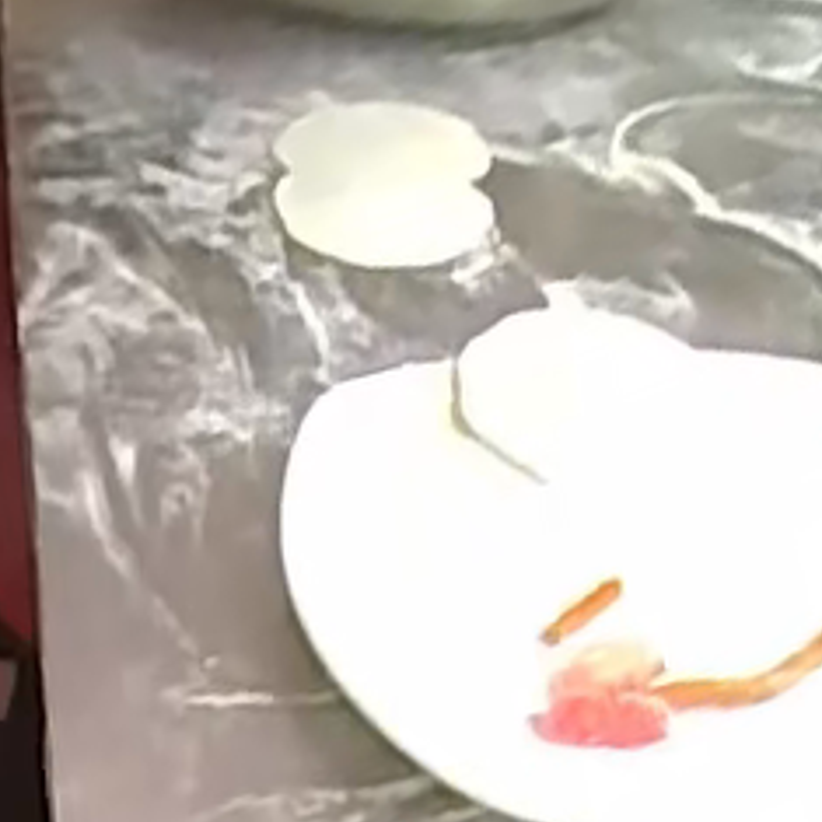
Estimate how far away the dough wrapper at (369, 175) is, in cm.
67.4
